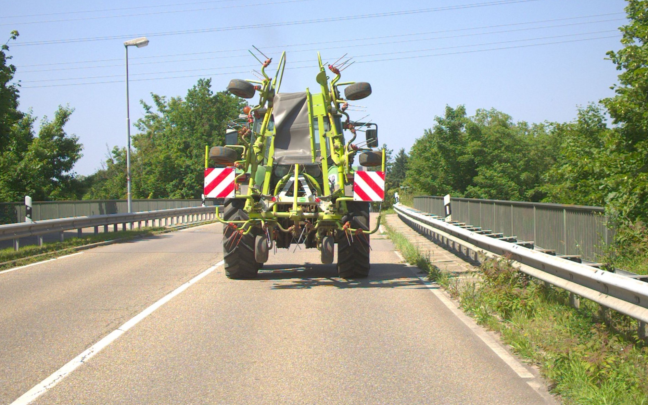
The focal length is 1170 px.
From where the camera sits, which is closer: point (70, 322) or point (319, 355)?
point (319, 355)

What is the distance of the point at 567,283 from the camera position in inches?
442

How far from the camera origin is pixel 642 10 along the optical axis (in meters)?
18.8

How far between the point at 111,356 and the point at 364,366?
2192 mm

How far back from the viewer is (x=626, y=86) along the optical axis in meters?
18.5

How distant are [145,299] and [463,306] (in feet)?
13.2

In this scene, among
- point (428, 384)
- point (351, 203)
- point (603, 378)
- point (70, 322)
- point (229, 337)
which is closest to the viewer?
point (603, 378)

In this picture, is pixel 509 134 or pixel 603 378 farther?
pixel 509 134

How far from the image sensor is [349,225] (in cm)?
1622

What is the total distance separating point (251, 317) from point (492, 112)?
200 ft

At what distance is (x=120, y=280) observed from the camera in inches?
700

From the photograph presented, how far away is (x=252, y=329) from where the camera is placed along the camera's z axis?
1180 centimetres

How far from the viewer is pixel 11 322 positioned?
12371 mm

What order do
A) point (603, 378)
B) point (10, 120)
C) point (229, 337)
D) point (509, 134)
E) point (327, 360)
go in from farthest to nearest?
point (509, 134), point (10, 120), point (229, 337), point (327, 360), point (603, 378)

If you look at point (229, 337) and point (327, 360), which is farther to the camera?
point (229, 337)

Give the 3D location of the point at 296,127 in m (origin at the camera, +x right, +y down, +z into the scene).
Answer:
(-0.38, -1.01, 15.90)

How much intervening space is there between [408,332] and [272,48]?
252 inches

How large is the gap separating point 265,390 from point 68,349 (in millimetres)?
2678

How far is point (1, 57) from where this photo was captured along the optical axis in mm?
31545

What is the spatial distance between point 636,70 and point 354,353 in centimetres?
949

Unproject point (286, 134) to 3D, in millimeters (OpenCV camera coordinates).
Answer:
(-509, -923, 15926)

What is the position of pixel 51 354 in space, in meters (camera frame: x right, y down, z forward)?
(-2.34, 1.29, 10.05)

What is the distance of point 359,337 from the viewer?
11273 mm
